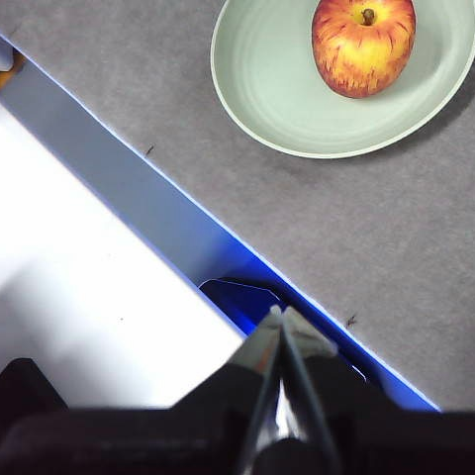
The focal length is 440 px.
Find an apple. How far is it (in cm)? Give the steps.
Location: (364, 44)
Edges: (313, 49), (412, 49)
Apparent size = 412 - 313 = 99 px
Actual size ≈ 6.5 cm
Depth = focal length × actual size / apparent size = 440 × 6.5 / 99 = 28.9 cm
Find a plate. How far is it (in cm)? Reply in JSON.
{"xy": [276, 89], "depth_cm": 36.8}
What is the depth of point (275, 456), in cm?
6.9
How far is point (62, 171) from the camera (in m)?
0.401
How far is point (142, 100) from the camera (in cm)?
39.9
